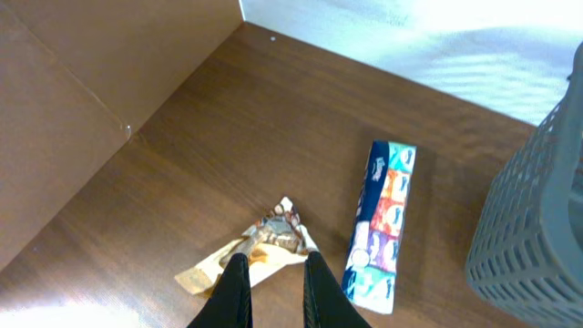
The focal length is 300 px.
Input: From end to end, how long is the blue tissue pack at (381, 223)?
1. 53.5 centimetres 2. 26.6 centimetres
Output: 2. 26.6 centimetres
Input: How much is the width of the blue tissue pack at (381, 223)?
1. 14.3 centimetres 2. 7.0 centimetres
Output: 2. 7.0 centimetres
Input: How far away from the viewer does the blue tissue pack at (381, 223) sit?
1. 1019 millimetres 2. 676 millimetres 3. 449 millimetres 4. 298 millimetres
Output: 3. 449 millimetres
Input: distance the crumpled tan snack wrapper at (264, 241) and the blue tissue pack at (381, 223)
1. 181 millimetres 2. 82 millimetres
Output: 1. 181 millimetres
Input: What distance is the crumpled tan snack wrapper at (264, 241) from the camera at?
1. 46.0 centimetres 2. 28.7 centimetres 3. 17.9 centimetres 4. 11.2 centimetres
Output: 1. 46.0 centimetres
